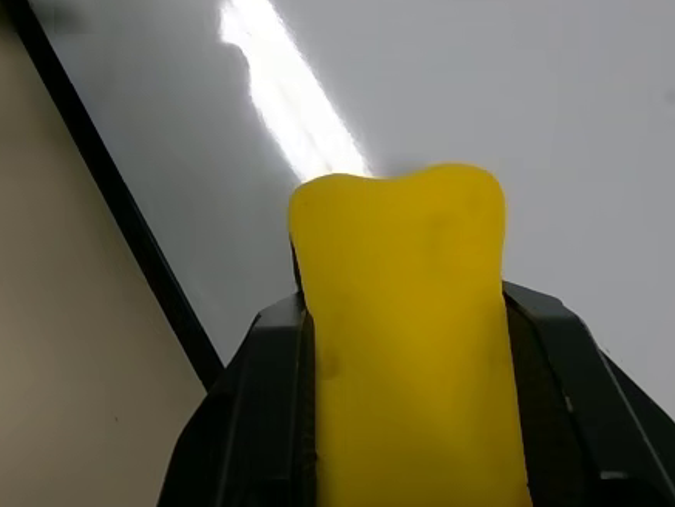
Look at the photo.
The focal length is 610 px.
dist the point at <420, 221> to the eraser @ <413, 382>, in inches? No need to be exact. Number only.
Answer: 1
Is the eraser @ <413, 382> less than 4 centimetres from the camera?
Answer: No.
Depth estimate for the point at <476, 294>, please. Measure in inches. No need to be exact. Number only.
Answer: 3
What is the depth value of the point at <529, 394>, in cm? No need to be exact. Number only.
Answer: 8
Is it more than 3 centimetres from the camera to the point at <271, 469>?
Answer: Yes.
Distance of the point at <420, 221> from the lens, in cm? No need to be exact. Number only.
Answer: 9
